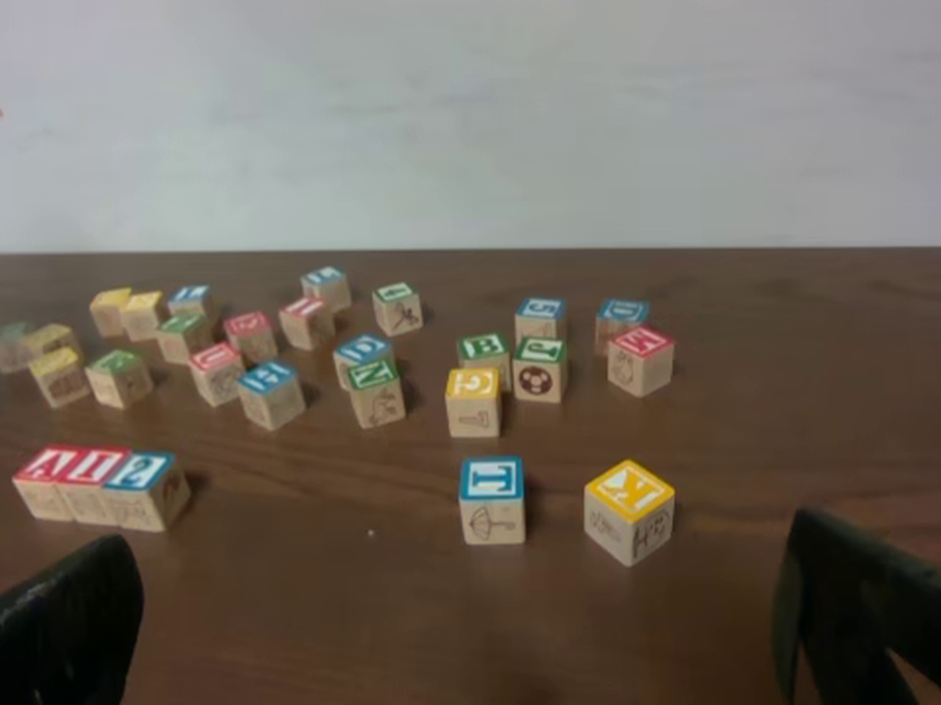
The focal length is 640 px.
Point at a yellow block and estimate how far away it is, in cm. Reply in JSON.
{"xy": [628, 488], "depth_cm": 29.5}
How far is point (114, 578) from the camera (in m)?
0.09
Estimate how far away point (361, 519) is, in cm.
33.8
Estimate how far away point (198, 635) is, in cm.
28.7
